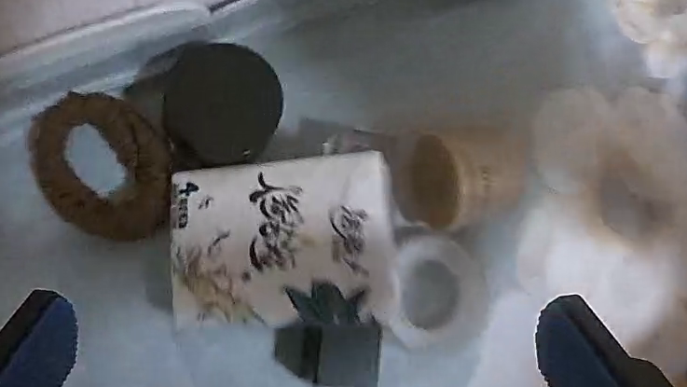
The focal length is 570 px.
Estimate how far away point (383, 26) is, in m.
0.22
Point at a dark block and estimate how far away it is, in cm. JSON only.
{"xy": [329, 356], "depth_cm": 16.8}
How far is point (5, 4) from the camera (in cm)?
13.4
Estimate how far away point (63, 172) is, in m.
0.16
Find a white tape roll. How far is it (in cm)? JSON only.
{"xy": [436, 296], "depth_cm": 18.6}
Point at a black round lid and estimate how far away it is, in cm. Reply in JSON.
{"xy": [222, 104], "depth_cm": 16.2}
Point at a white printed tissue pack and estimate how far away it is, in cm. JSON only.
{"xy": [278, 254], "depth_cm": 15.4}
